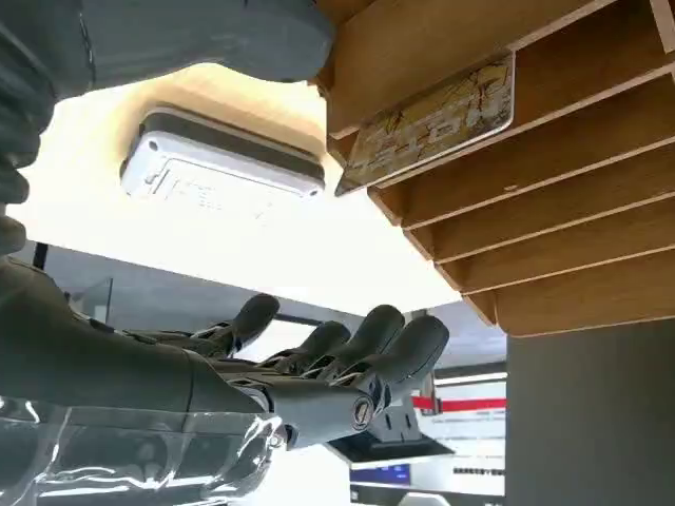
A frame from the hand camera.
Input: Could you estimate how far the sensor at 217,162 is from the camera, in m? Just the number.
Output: 0.275
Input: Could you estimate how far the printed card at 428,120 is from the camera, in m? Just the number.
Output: 0.132
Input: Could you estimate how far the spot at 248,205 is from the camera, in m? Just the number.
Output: 0.330
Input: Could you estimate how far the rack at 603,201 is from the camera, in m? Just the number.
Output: 0.164
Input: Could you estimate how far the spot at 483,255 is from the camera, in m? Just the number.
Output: 0.212
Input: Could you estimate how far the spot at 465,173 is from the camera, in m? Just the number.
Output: 0.180
